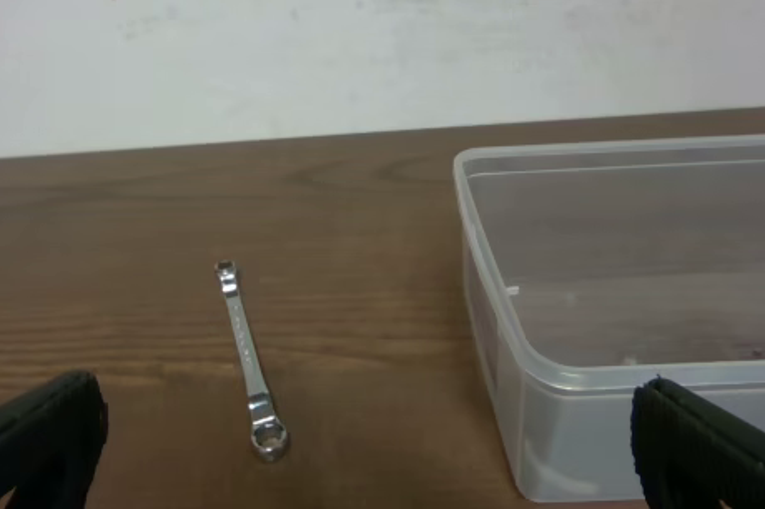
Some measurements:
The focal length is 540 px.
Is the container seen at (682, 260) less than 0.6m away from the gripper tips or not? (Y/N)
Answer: Y
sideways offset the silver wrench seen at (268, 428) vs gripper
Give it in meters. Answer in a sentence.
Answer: Centering the tool tip on the silver wrench seen at (268, 428) calls for a sideways translation of 0.052m left.
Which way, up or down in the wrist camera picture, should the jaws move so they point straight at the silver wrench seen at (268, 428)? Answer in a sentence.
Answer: Seen from the hand camera, aiming at the silver wrench seen at (268, 428) calls for a shift down.
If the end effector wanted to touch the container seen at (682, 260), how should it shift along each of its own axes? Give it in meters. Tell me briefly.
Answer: It's 0.220m right, 0.123m down and 0.254m forward.
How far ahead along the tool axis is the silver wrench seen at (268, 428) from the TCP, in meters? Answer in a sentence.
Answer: Counting only the direction the gripper points, the silver wrench seen at (268, 428) is ahead of the jaw tips by 0.132m.
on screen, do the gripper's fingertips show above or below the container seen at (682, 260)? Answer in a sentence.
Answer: The gripper's fingertips appear below the container seen at (682, 260) in the image.
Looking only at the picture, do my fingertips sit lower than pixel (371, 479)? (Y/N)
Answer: N.
